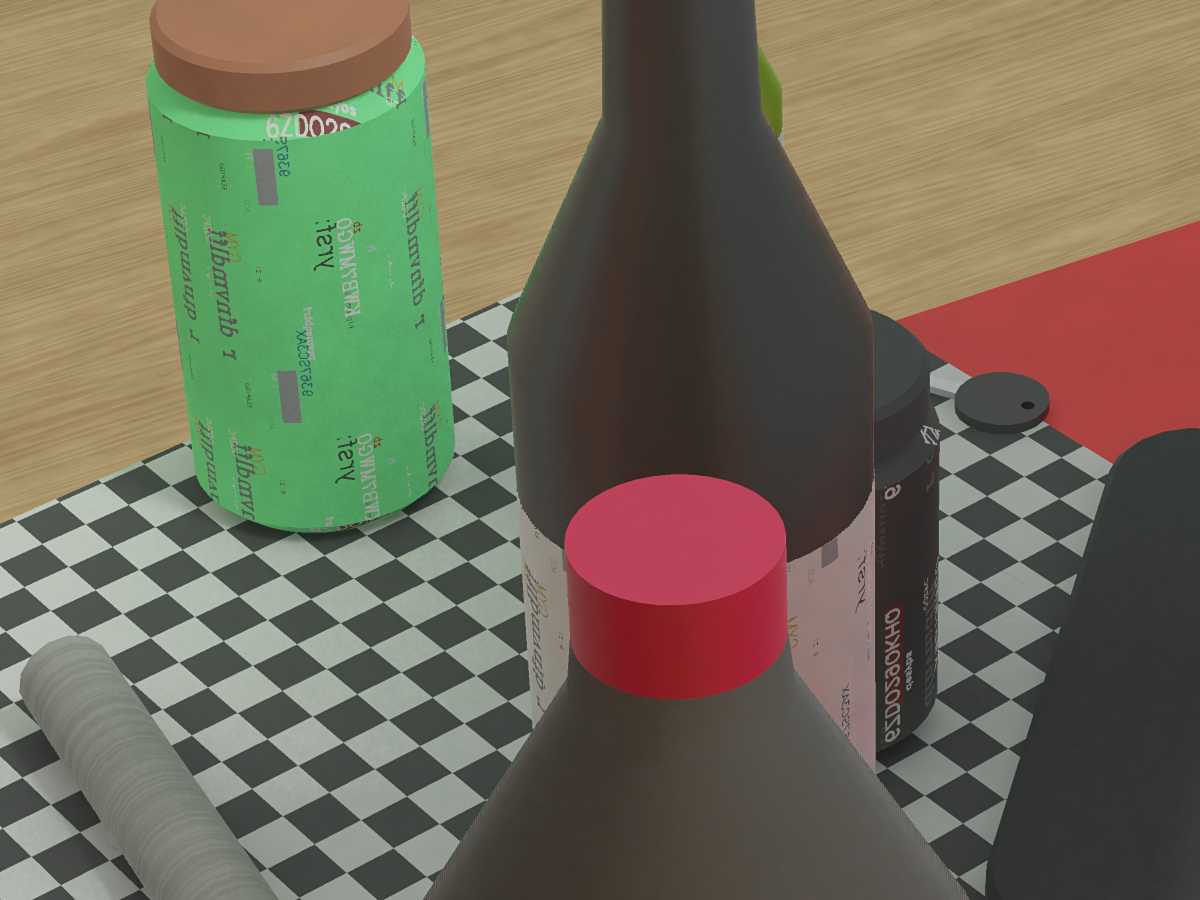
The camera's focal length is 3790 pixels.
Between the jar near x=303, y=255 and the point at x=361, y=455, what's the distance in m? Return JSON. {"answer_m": 0.067}
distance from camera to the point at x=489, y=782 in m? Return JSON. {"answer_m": 0.957}
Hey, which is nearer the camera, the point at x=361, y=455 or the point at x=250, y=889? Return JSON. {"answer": "point at x=250, y=889"}
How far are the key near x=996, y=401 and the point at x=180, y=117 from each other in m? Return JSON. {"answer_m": 0.254}
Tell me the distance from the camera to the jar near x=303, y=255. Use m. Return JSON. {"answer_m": 0.991}
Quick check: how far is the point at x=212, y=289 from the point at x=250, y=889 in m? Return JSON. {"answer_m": 0.187}
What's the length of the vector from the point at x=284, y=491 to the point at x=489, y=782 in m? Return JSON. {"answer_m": 0.121}
